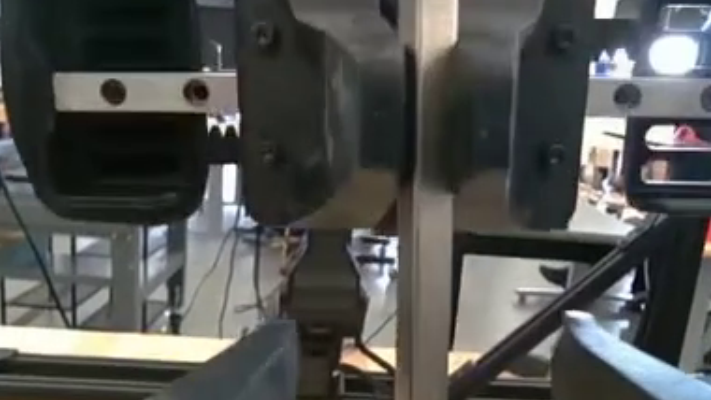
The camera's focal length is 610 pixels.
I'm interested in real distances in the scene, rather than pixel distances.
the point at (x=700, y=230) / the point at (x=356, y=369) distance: 15.0 inches.
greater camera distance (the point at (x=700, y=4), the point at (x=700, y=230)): The point at (x=700, y=230).
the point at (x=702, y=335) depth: 106.5 inches.
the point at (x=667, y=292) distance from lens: 23.6 inches.
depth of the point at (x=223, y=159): 6.1 inches.
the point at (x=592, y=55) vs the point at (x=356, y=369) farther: The point at (x=356, y=369).
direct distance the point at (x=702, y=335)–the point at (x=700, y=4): 120.3 inches.
